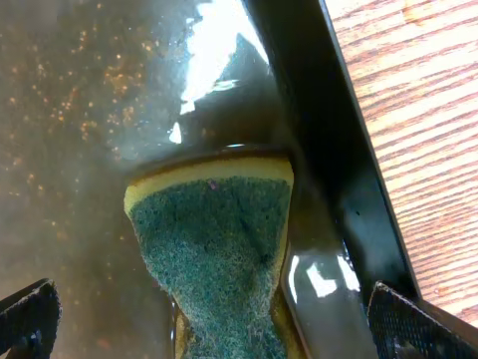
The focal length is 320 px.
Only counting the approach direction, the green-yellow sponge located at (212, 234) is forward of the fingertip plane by 7 mm.
